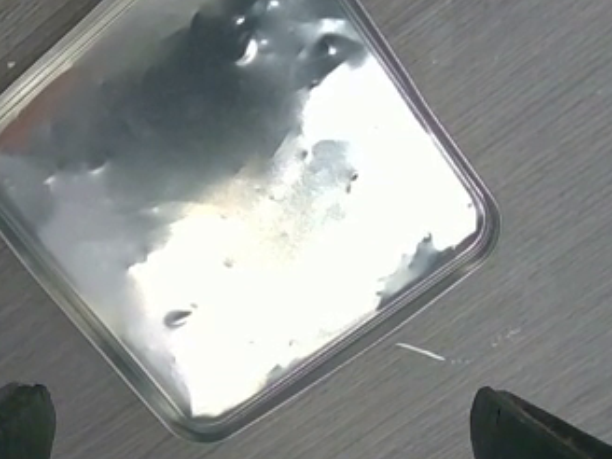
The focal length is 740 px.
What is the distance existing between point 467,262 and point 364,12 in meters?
0.118

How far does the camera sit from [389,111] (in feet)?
1.065

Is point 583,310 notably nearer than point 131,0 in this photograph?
No

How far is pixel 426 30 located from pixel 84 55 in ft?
0.479

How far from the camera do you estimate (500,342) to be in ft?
1.129

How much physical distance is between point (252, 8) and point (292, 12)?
1.6 centimetres

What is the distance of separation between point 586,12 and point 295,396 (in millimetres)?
211

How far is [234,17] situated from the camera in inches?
12.52

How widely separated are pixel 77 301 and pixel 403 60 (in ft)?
0.603

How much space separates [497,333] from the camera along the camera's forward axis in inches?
13.52

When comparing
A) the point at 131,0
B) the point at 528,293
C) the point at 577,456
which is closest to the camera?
the point at 577,456

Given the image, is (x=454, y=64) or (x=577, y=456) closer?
(x=577, y=456)

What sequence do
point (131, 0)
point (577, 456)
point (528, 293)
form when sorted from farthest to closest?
point (528, 293) > point (131, 0) > point (577, 456)

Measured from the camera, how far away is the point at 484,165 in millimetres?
329

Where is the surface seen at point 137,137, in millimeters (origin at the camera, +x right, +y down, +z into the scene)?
(-75, -40, 327)

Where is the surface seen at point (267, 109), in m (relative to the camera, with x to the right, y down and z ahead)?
(-0.017, -0.051, 0.325)

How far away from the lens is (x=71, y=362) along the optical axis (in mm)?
348

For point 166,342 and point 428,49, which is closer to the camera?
point 428,49

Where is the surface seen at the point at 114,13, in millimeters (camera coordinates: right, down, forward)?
(-81, -91, 318)

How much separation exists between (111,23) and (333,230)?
0.131 m

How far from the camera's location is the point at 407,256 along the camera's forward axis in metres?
0.337

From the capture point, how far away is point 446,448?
355 millimetres

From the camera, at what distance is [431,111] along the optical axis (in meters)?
0.325
